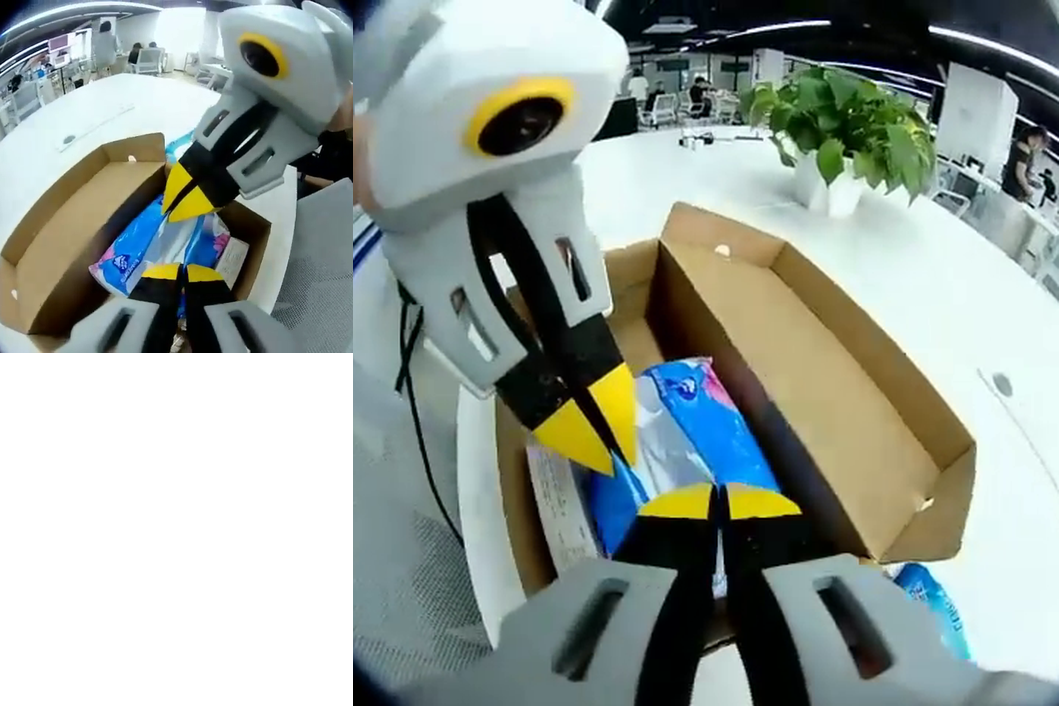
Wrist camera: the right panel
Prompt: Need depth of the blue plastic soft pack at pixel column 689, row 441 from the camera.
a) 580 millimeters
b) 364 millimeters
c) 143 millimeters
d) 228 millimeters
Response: c)

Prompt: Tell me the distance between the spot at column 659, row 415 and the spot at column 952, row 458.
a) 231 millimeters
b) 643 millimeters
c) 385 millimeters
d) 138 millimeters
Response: a)

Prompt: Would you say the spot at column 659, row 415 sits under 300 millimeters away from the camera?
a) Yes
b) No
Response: a)

